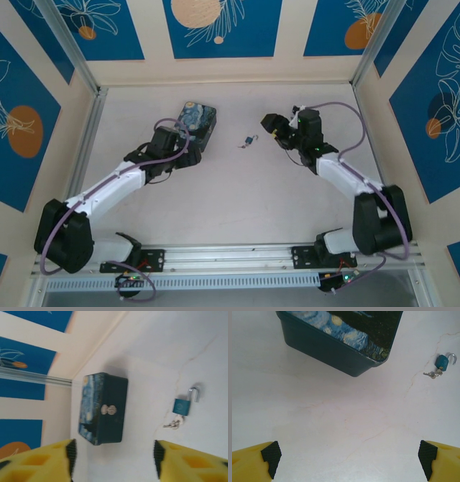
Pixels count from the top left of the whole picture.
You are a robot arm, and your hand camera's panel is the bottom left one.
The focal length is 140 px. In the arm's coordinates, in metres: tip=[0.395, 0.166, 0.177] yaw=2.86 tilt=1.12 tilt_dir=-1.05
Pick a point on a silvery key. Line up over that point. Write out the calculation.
Silvery key: at (174, 424)
Going straight down, the gripper lands at: (220, 437)
Gap right in the image ≈ -0.066 m
Gap up in the image ≈ 0.016 m
Image right, in the arm's axes = (cos(yaw), sin(yaw)) = (cos(2.86), sin(2.86)) = (-0.961, 0.278)
Image up, in the arm's axes = (-sin(yaw), cos(yaw)) = (-0.278, -0.961)
Move = gap right · image right + gap up · image up = -0.066 · (-0.961, 0.278) + 0.016 · (-0.278, -0.961) = (0.059, -0.034) m
New position = tip + move = (0.395, 0.166) + (0.059, -0.034) = (0.454, 0.132) m
Distance to move = √(0.059² + (-0.034)²) = 0.068 m
Lined up before moving (within 0.02 m)? 0.068 ≥ 0.02, so no
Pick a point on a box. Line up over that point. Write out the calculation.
Box: at (103, 407)
Going straight down, the gripper lands at: (220, 437)
Gap right in the image ≈ -0.200 m
Gap up in the image ≈ 0.057 m
Image right, in the arm's axes = (cos(yaw), sin(yaw)) = (cos(2.86), sin(2.86)) = (-0.961, 0.278)
Image up, in the arm's axes = (-sin(yaw), cos(yaw)) = (-0.278, -0.961)
Move = gap right · image right + gap up · image up = -0.200 · (-0.961, 0.278) + 0.057 · (-0.278, -0.961) = (0.176, -0.110) m
New position = tip + move = (0.395, 0.166) + (0.176, -0.110) = (0.571, 0.056) m
Distance to move = √(0.176² + (-0.110)²) = 0.208 m
Lined up before moving (within 0.02 m)? 0.208 ≥ 0.02, so no
